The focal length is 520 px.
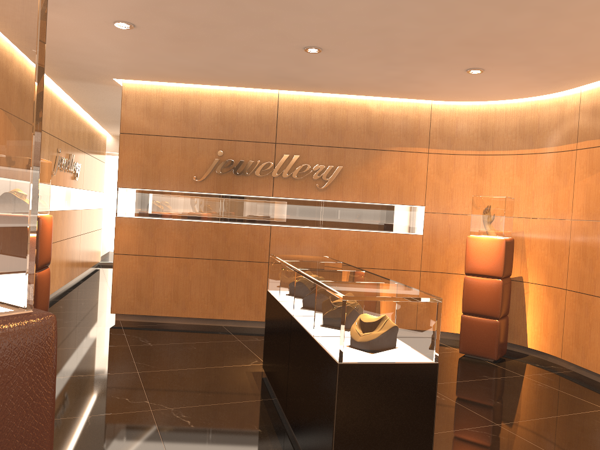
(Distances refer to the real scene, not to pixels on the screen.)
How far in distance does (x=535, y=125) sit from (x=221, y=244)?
4.45 metres

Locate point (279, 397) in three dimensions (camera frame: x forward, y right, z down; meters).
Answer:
(4.37, -0.17, 1.45)

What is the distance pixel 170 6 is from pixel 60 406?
338 centimetres

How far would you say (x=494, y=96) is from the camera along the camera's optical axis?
6.72 metres

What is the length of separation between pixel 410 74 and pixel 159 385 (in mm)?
4243

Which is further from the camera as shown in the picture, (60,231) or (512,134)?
(60,231)

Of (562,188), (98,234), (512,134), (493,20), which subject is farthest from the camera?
(98,234)

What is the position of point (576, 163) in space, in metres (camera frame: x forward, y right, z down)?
(6.13, 3.27, -0.73)

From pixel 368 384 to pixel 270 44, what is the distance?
3580mm

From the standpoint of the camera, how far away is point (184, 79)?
6.81 metres

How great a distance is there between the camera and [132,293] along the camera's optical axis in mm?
7207

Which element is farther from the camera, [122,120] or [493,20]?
[122,120]

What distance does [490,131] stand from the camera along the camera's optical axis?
708 centimetres

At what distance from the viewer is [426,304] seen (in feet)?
9.73

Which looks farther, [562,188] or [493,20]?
[562,188]

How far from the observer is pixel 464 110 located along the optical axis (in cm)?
722

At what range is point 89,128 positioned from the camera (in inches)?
427

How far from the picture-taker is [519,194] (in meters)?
6.84

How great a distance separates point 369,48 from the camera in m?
5.11

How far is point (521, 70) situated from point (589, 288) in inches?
100

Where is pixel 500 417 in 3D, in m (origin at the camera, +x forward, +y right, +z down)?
(4.49, 1.73, 1.66)

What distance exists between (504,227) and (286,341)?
335cm

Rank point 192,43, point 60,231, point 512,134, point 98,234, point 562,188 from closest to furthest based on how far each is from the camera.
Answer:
point 192,43, point 562,188, point 512,134, point 60,231, point 98,234
